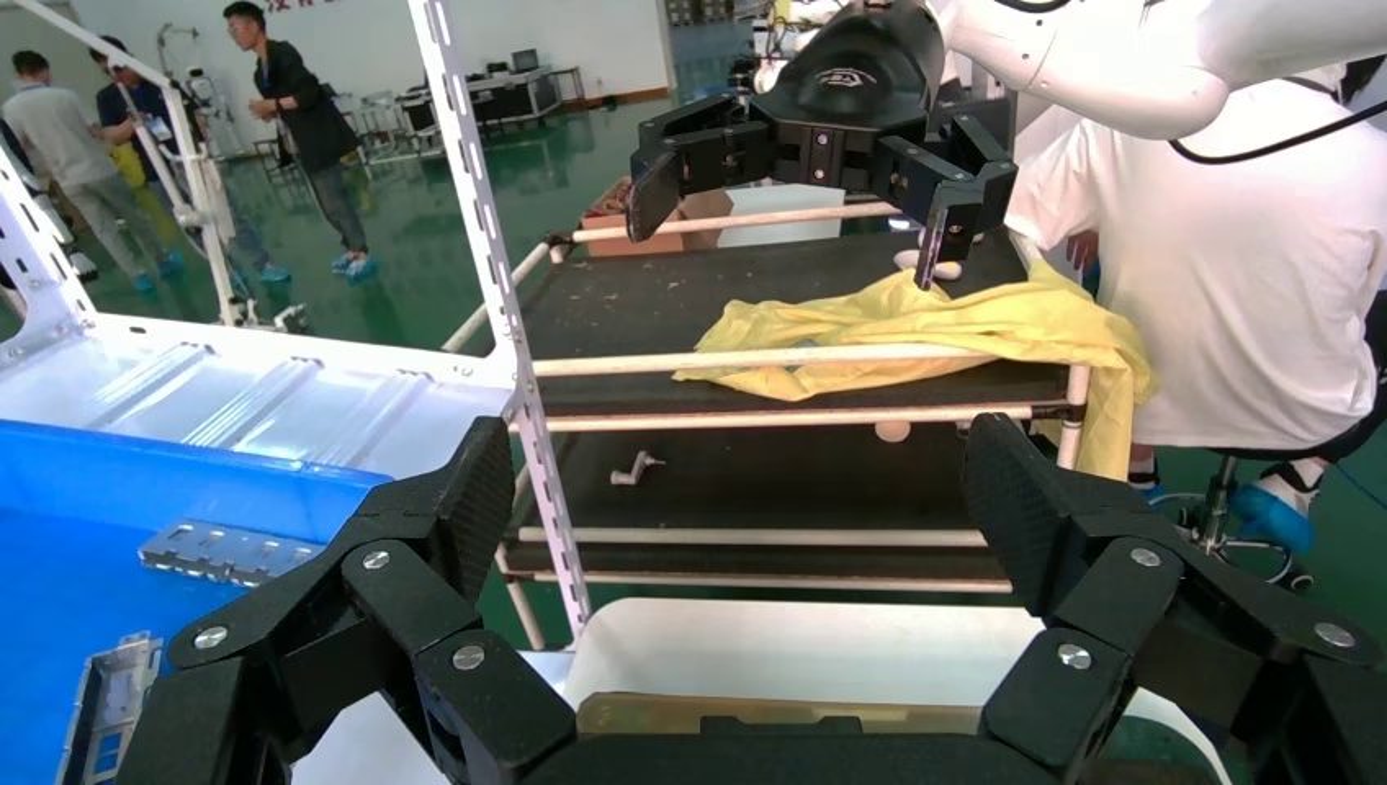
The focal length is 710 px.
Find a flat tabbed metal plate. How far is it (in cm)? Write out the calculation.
Pixel: (228, 553)
Edge pixels: (224, 583), (235, 527)
Span in the image = sqrt((235 - 224)^2 + (583 - 527)^2) = 57 px
Actual span: about 3.9 cm
Depth = focal length * actual span / span in the image = 710 * 3.9 / 57 = 48.6 cm
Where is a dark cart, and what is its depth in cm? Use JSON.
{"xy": [785, 475], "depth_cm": 155.2}
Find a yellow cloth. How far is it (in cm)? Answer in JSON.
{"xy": [933, 318], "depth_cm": 113.5}
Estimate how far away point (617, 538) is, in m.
1.45
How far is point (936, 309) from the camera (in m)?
1.15
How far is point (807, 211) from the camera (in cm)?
178.4
